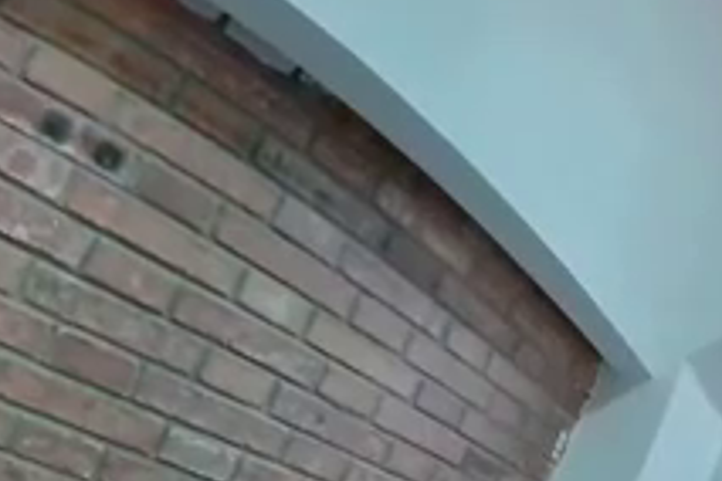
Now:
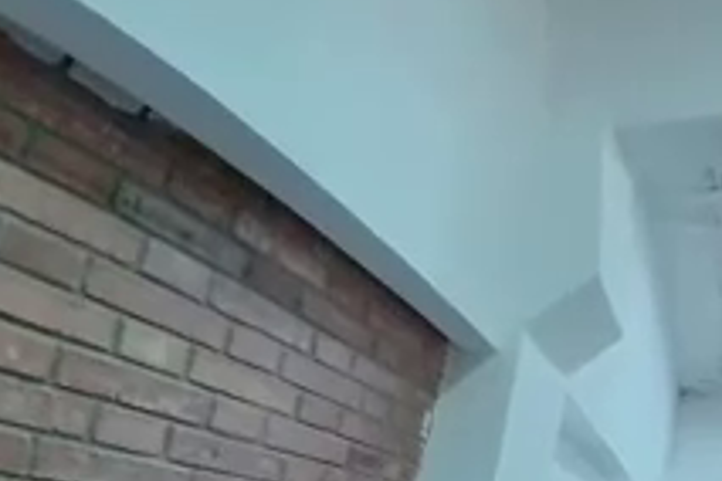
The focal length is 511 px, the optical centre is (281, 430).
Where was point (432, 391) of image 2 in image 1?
[573, 410]
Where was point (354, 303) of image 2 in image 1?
[499, 297]
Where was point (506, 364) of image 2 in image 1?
[659, 395]
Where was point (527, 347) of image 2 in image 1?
[686, 381]
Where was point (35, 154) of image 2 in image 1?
[184, 102]
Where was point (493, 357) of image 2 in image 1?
[646, 384]
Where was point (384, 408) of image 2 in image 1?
[515, 415]
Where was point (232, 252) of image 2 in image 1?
[371, 221]
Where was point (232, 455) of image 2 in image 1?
[337, 426]
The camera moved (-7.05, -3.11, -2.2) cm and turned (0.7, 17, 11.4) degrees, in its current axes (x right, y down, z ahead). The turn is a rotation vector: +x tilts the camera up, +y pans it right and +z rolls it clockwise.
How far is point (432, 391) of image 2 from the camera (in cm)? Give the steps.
In image 1: (573, 410)
Lens distortion: too large to triangulate
Depth ≈ 121.0 cm
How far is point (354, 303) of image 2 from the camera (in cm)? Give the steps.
In image 1: (499, 297)
Lens distortion: too large to triangulate
Depth ≈ 95.7 cm
